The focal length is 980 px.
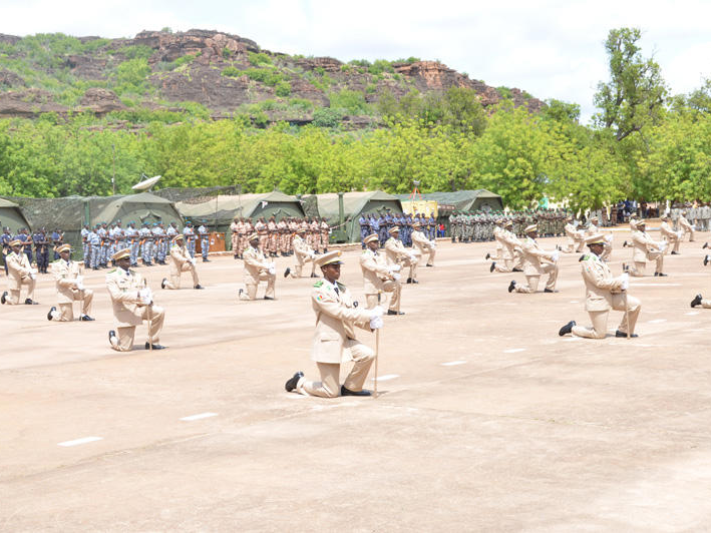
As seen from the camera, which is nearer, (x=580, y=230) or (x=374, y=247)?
(x=374, y=247)

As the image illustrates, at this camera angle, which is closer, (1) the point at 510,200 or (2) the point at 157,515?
(2) the point at 157,515

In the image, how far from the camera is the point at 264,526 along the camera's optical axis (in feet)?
21.7

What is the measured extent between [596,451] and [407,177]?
219 feet

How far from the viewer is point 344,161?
2968 inches

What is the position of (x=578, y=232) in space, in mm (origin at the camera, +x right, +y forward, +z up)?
(9571, 42176, 1445)

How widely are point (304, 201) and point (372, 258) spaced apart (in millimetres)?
37368

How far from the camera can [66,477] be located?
8185 millimetres

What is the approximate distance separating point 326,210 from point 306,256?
25989 mm

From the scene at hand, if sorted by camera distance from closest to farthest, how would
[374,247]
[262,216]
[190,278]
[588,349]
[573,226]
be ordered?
[588,349]
[374,247]
[190,278]
[573,226]
[262,216]

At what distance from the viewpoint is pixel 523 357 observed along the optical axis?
14.3m

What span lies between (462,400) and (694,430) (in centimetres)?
273

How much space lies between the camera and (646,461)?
8.04m

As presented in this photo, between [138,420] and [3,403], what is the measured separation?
228 centimetres

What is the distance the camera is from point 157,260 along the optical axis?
45.6 meters

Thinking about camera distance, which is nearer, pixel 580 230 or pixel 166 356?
pixel 166 356

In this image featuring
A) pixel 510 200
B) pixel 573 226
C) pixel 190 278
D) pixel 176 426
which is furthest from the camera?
pixel 510 200

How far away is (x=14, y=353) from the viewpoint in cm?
1643

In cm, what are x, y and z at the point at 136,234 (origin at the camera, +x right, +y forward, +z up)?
(-981, 4434, 142)

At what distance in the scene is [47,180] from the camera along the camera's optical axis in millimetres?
63392

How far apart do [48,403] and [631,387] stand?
688 centimetres

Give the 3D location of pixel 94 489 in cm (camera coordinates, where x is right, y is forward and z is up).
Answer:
(-203, 771, -174)

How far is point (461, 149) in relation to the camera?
7776 cm
